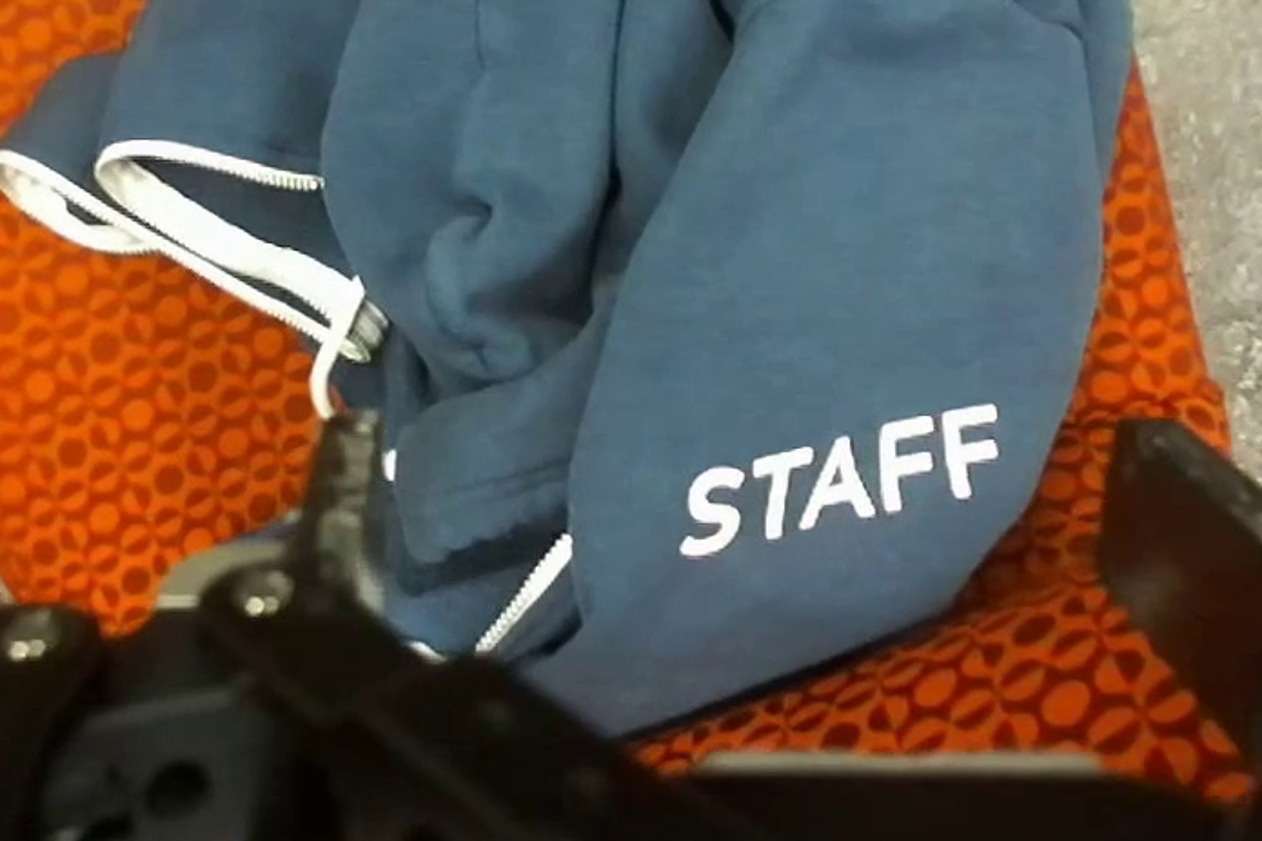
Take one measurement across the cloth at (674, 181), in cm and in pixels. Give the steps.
Real size ≈ 39.1 cm
Edge pixels: (2, 181), (1103, 181)
Size in pixels = 1103 - 2 = 1101 px
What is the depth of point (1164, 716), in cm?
30.3
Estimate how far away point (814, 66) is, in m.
0.374
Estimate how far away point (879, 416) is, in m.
0.378
